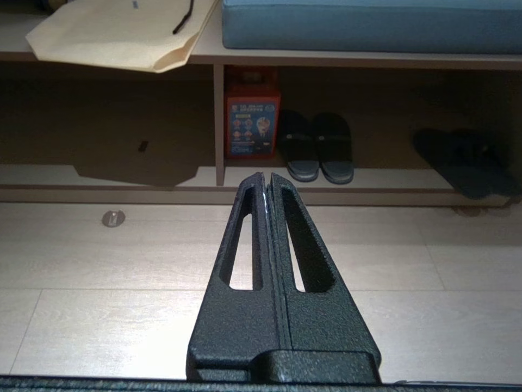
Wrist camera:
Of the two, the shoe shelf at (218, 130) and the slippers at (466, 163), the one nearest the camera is the shoe shelf.
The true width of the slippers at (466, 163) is 26.2 centimetres.
